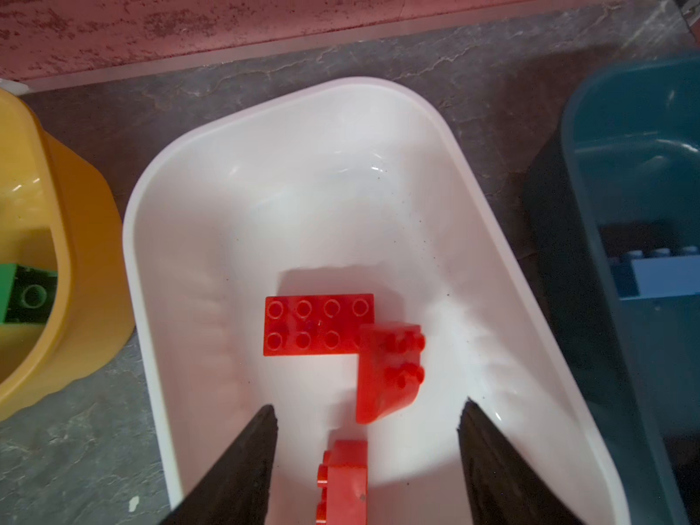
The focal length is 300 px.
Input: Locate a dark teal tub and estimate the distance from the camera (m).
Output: (586,136), 0.198 m
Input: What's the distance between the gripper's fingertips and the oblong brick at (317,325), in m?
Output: 0.078
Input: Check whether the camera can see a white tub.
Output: Yes
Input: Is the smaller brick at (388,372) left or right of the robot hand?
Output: right
